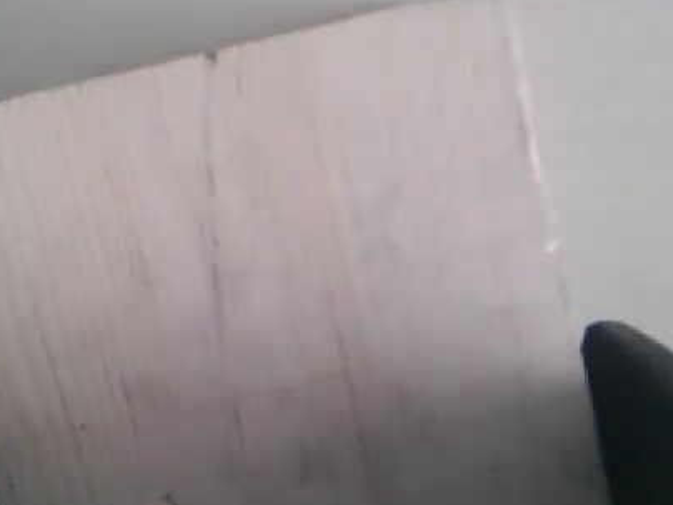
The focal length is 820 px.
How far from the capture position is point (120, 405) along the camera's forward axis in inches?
3.97

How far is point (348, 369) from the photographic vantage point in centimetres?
10.2

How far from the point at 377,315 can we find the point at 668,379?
0.035 m

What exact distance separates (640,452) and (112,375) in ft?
0.214

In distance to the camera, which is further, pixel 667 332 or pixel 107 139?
pixel 667 332

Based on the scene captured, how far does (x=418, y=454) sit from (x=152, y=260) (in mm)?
40

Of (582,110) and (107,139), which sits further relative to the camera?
(582,110)

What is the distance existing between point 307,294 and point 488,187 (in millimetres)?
25

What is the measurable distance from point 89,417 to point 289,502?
0.026 metres

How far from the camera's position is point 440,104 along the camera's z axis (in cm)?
9.7

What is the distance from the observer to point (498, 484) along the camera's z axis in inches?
4.11

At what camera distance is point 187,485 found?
0.103 m

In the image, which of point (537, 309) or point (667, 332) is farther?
point (667, 332)

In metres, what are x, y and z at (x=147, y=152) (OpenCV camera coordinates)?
(-0.023, -0.012, 0.096)

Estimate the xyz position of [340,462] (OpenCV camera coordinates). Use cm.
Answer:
(0.0, 2.5, 10.3)

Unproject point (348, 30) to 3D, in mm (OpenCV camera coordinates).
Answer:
(2, -26, 95)

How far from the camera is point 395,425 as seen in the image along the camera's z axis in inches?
4.05

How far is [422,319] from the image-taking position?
0.101 meters

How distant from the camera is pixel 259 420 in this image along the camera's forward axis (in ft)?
0.335

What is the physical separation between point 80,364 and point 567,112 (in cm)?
12.1

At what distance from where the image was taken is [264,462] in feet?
0.337
